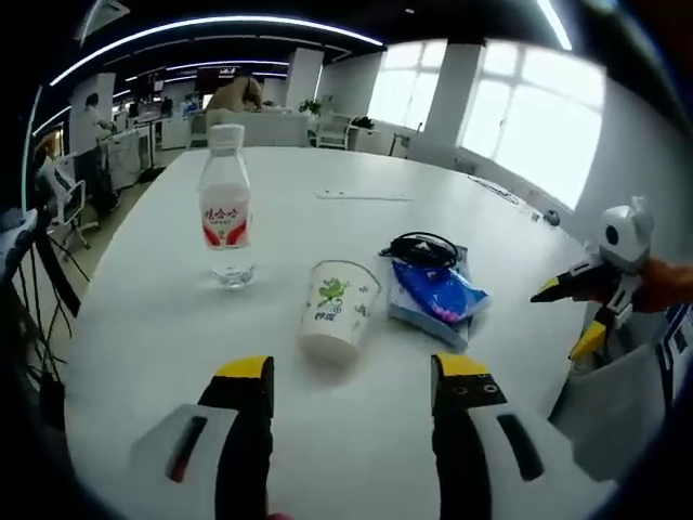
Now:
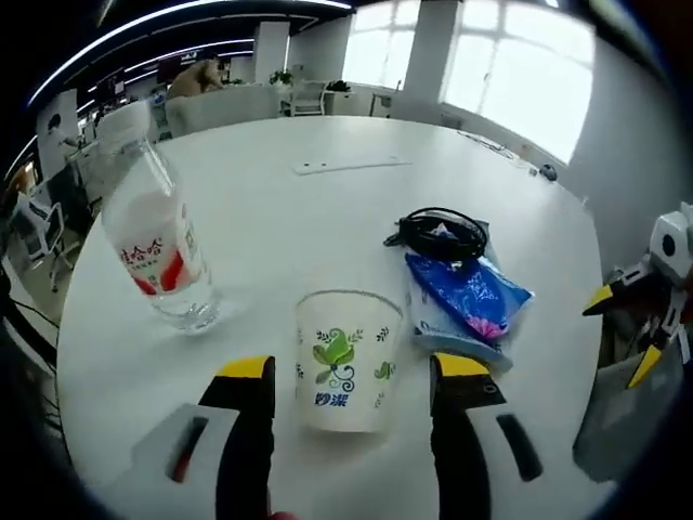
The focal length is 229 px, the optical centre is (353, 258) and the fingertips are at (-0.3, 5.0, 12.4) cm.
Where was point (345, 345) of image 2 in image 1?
[339, 288]
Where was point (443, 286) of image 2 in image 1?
[418, 285]
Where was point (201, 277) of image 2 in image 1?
[250, 246]
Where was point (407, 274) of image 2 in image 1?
[392, 274]
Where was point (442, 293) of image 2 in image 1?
[417, 289]
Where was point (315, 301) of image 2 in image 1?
[324, 266]
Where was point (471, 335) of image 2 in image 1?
[435, 318]
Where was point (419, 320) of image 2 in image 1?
[394, 299]
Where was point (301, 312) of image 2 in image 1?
[314, 274]
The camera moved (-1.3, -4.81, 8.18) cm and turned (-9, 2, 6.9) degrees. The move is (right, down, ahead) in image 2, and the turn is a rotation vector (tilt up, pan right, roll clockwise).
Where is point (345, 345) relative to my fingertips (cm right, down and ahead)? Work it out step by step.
Match in image 1: (339, 288)
Lens distortion: small
Corrected for the turn = (339, 288) rotated by (9, -2, -6.9) degrees = (333, 254)
Disparity in y = 254 - 345 = -91 px
Pixels from centre = 254 - 258 = -4 px
Depth = (focal length * move down - pixels from centre * move ahead) / disparity = (229 * (-4.81) - (-4) * 8.18) / (-91) = (-1101.49 - (-32.72)) / (-91) = -1068.77 / (-91) = 11.7 cm
Right of the camera: about -0.5 cm
Down from the camera: about 4.8 cm
Offset = (right, down, depth) - fingertips = (-0.5, 4.8, 11.7) - (-0.3, 5.0, 12.4) = (-0.2, -0.2, -0.7) cm
Between the fingers? yes
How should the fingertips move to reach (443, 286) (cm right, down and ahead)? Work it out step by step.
Match in image 1: (418, 285)
Lens distortion: small
Corrected for the turn = (418, 285) rotated by (9, -2, -6.9) degrees = (410, 241)
Disparity in y = 241 - 286 = -45 px
Pixels from centre = 241 - 258 = -17 px
Depth = (focal length * move down - pixels from centre * move ahead) / disparity = (229 * (-4.81) - (-17) * 8.18) / (-45) = (-1101.49 - (-139.06)) / (-45) = -962.43 / (-45) = 21.4 cm
Right of the camera: about 8.9 cm
Down from the camera: about 2.8 cm
Offset = (right, down, depth) - fingertips = (8.9, 2.8, 21.4) - (-0.3, 5.0, 12.4) = (9.2, -2.2, 9.0) cm
Between the fingers? no
